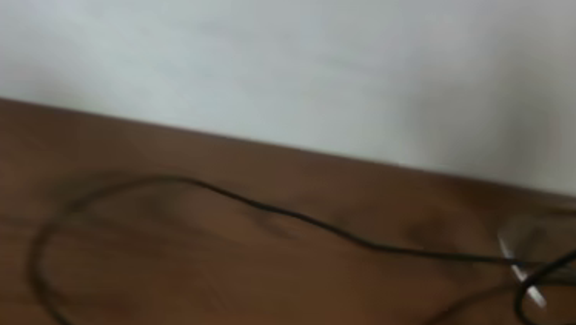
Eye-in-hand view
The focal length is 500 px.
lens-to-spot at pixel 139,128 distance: 54.7 cm
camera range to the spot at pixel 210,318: 45.3 cm
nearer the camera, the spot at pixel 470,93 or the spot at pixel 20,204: the spot at pixel 20,204
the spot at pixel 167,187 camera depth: 51.9 cm
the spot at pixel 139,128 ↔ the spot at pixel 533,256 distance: 53.7 cm
